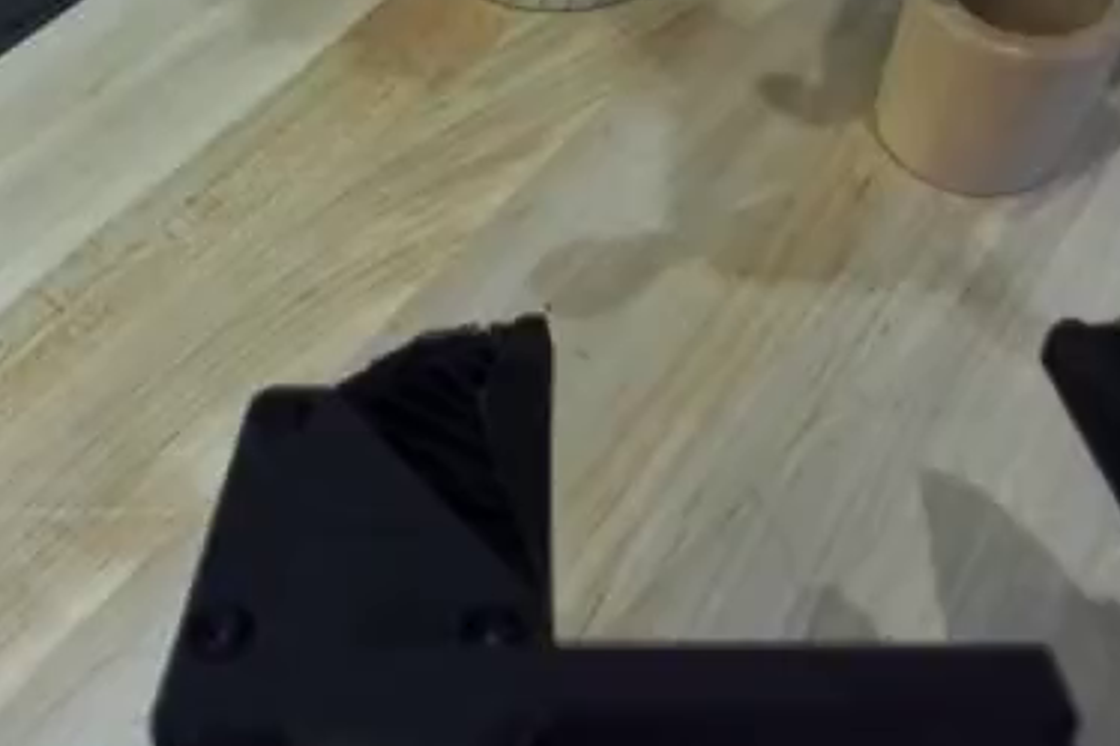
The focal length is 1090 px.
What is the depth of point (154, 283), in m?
0.314
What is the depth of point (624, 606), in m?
0.257
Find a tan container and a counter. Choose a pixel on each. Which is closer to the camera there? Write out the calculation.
Tan container: pixel (1004, 52), depth ≈ 27.8 cm
Counter: pixel (145, 313), depth ≈ 30.8 cm
Compare the depths: 27.8 < 30.8
Closer: tan container
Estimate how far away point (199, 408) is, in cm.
29.0
